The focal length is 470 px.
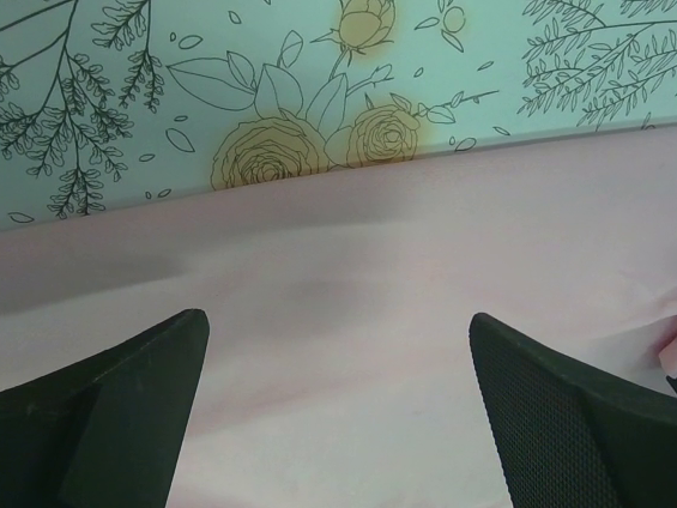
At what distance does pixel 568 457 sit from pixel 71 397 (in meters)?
0.088

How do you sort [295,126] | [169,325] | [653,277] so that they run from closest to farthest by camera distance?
[169,325] < [295,126] < [653,277]

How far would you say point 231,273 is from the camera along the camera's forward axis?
17.6 cm

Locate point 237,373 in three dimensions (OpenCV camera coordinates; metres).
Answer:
(-0.044, 0.052, 0.204)

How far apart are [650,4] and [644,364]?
0.236 m

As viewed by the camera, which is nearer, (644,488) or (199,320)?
(644,488)

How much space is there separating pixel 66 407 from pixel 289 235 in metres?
0.107

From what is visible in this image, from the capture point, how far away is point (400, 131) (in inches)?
6.51

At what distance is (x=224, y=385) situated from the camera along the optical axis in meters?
0.205

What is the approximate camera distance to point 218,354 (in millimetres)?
195

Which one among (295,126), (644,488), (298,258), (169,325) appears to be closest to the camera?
(644,488)

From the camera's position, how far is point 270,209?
166 mm

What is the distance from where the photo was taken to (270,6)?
133 mm

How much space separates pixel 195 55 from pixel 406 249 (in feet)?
0.350

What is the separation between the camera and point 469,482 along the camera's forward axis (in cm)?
32.7

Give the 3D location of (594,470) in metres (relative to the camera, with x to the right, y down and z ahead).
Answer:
(0.042, 0.035, 0.075)

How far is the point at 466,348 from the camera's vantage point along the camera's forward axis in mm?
242

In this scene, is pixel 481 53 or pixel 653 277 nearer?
pixel 481 53

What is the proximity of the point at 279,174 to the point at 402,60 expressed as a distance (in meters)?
0.054

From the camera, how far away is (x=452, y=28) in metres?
0.151

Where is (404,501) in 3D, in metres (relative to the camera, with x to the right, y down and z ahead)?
(0.045, 0.169, 0.315)

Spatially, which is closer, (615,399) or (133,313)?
(615,399)

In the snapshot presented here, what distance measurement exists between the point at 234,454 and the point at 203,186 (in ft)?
0.479
